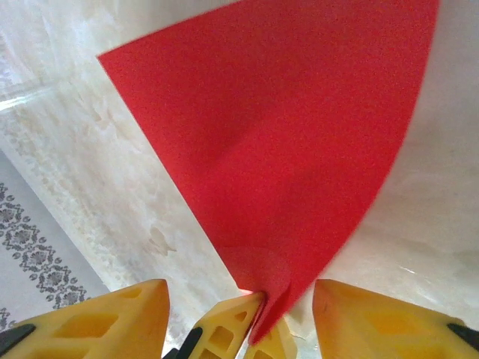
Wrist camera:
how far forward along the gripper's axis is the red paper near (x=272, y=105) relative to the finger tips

25mm

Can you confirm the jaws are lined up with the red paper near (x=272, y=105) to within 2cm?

no

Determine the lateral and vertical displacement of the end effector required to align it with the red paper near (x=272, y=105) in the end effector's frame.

right 10mm, up 54mm

